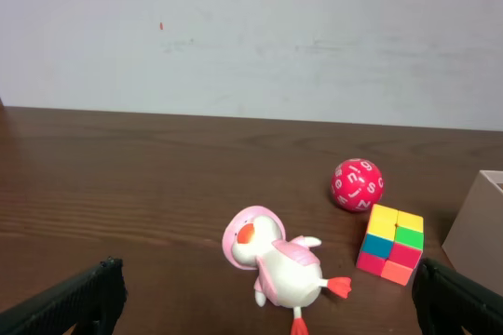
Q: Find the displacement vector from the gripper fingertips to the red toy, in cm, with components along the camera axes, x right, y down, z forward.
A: (10.5, -1.7, 24.9)
